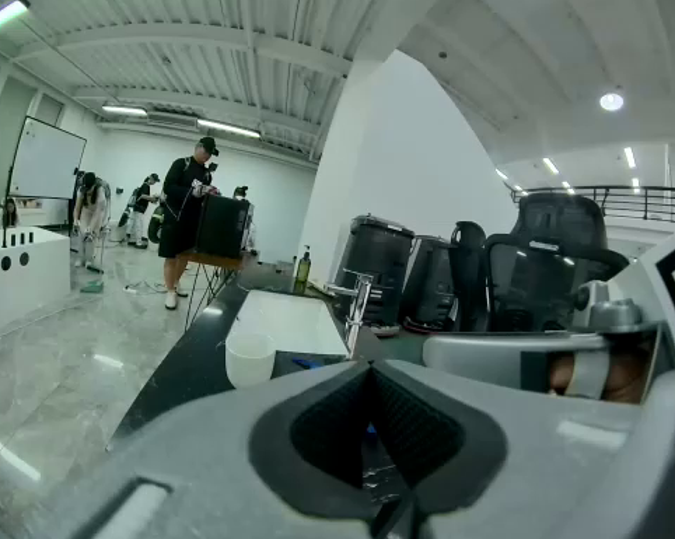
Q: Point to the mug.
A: 248,359
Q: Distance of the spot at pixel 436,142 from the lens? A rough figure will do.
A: 2.3 meters
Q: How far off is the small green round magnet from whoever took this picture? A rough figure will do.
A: I don't see any small green round magnet in this image.
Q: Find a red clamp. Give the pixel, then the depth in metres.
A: I don't see a red clamp.
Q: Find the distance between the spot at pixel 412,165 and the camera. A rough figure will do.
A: 2.2 meters
